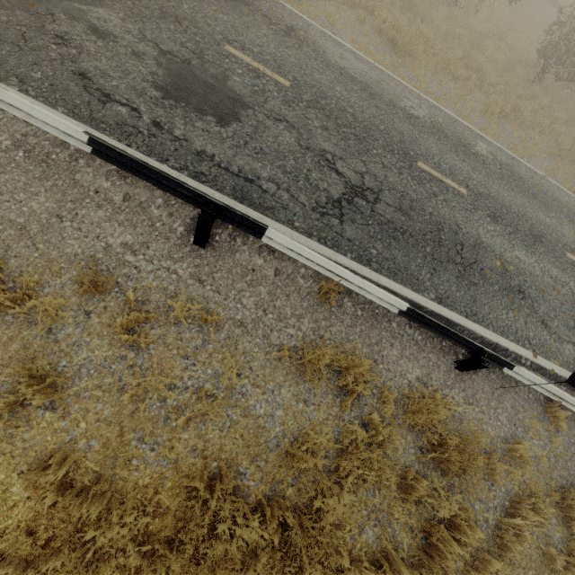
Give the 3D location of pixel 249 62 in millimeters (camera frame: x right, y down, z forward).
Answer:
(-816, -4810, 6145)

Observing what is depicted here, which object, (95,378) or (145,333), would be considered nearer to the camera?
(95,378)

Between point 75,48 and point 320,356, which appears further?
point 75,48

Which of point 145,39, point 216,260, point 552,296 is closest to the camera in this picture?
point 216,260

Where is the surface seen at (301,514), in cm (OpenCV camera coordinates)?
(17, 274, 347)

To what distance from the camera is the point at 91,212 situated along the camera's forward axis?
13.1 feet

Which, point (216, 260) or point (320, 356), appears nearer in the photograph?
point (320, 356)

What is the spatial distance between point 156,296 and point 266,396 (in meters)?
1.99

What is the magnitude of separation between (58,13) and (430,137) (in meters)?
8.25

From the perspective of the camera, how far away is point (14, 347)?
3.14 m

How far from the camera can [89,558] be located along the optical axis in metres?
2.73

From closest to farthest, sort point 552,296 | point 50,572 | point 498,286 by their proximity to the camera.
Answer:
point 50,572
point 498,286
point 552,296

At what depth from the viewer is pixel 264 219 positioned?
480cm

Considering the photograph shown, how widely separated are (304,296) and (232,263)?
1.26 m

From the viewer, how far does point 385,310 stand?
512cm

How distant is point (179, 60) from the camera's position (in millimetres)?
5422

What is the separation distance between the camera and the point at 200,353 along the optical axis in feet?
12.4

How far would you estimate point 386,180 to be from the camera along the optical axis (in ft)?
20.5

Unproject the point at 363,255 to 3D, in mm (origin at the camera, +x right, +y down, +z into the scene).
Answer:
(1388, -583, 5258)

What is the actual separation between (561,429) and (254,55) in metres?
9.77

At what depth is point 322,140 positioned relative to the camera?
6.01m

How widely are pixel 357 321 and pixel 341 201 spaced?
233 centimetres

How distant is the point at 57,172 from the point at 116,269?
1697mm
